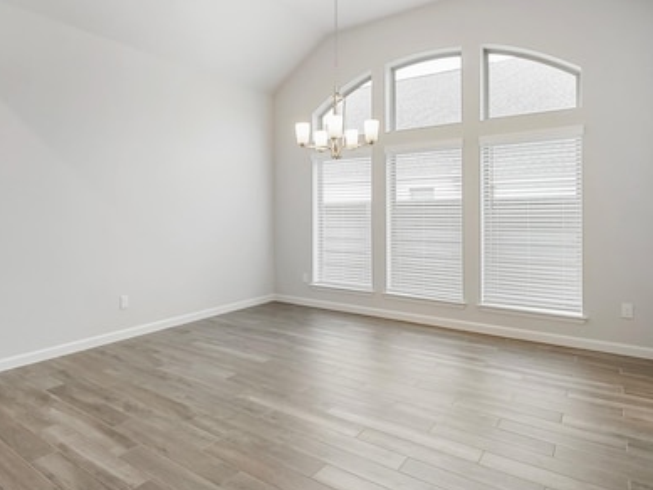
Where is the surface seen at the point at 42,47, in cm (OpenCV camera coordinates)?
(-253, -176, 363)

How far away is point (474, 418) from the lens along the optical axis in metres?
3.10

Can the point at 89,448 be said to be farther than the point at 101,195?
No

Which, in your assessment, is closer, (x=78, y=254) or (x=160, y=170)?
(x=78, y=254)

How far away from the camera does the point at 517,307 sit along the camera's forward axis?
4.96 m

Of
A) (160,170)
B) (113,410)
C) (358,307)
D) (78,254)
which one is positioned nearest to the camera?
(113,410)

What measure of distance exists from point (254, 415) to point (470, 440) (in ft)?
4.27

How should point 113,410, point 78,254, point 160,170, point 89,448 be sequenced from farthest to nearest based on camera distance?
point 160,170 > point 78,254 > point 113,410 > point 89,448

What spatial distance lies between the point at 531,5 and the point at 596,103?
118 centimetres

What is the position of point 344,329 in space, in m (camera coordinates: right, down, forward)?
(0.17, 0.91, 5.14)

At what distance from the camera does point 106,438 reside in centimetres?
262

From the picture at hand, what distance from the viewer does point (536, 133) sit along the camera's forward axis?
4677mm

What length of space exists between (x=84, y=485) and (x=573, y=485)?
2.34 meters

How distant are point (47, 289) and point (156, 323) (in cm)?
131

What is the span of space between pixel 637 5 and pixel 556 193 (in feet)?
5.86

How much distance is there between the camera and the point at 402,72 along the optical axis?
548cm

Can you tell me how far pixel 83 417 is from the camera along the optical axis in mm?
2864

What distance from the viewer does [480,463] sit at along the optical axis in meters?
2.58

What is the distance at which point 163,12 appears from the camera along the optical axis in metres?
4.17

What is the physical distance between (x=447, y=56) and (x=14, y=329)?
518 centimetres

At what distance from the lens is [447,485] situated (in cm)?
237

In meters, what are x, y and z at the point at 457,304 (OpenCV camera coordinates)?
(1.40, 0.62, 5.24)

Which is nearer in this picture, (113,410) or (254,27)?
(113,410)
